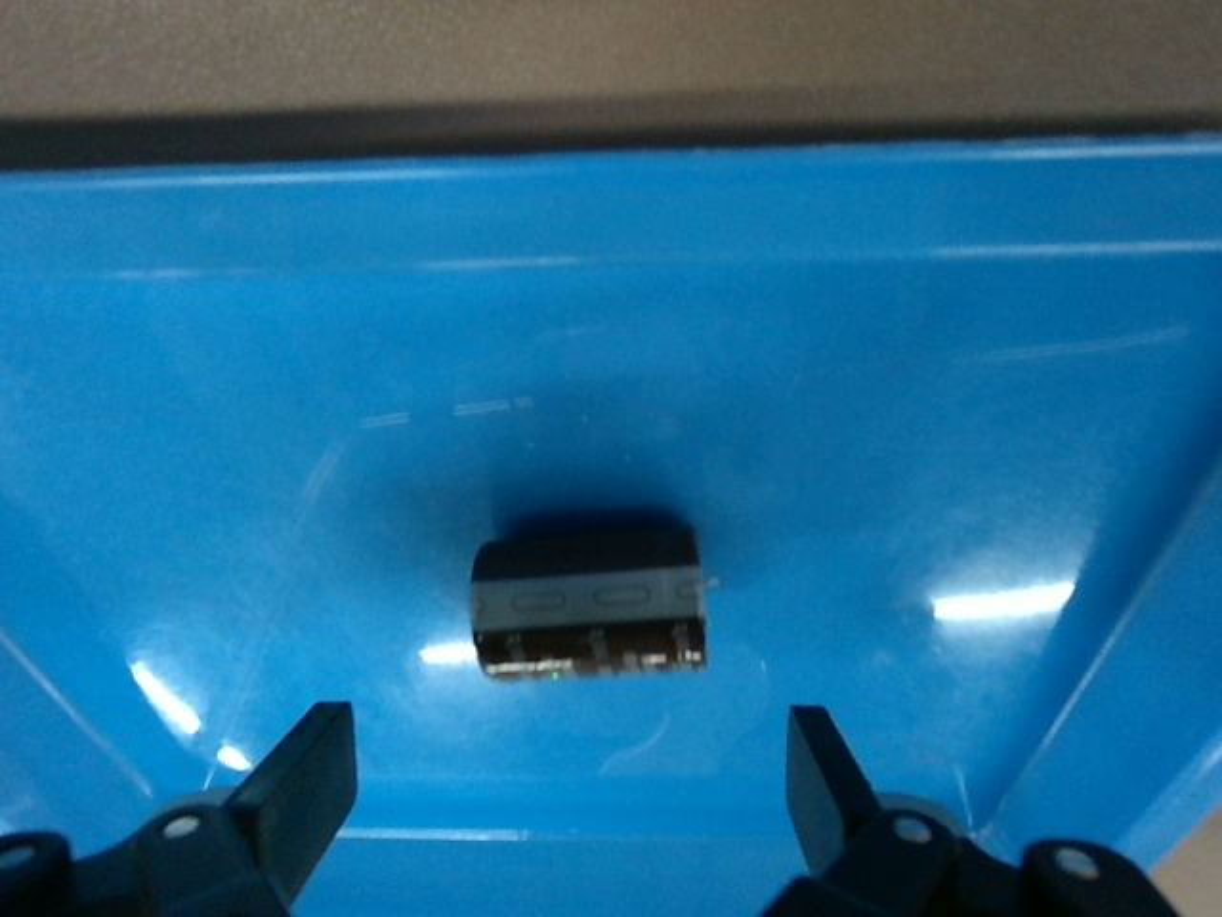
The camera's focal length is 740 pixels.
Physically, the capacitor near column 589, row 610 is about 0.044 metres in length.
The blue tray near column 917, row 383 is at a depth of 0.138 metres.
The true width of the capacitor near column 589, row 610 is 0.027 metres.
